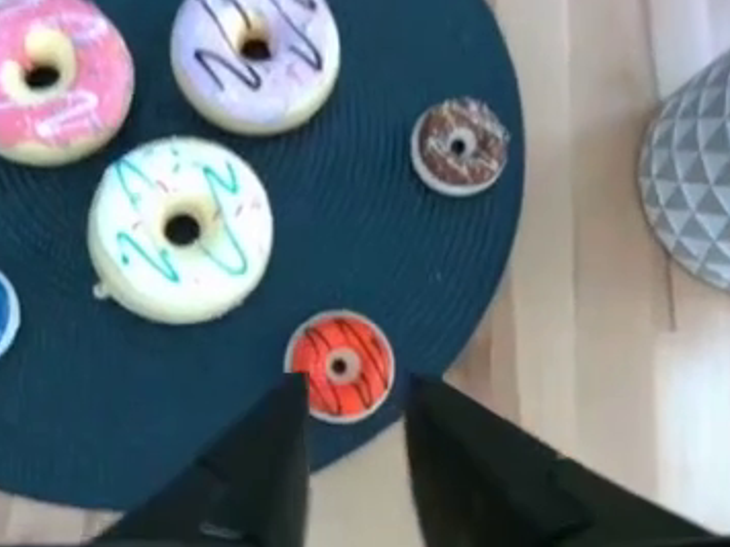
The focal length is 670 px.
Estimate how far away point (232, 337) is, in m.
0.316
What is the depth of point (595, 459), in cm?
32.9
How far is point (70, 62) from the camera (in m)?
0.304
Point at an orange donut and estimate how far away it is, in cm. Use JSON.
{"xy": [339, 349], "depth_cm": 30.2}
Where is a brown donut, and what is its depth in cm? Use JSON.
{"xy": [462, 136], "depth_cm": 33.3}
